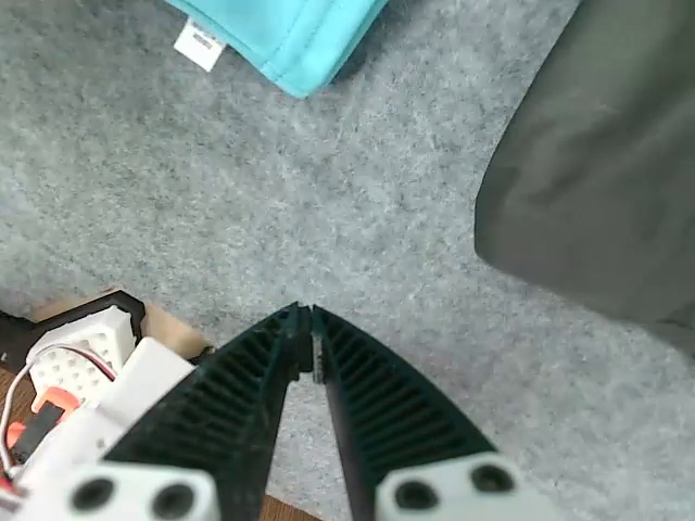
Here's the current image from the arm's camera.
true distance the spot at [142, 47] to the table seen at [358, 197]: 3.8 in.
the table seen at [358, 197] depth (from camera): 7.9 in.
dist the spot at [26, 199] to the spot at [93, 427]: 4.2 in.
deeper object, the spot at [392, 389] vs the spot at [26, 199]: The spot at [26, 199].
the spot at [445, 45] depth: 6.6 in.
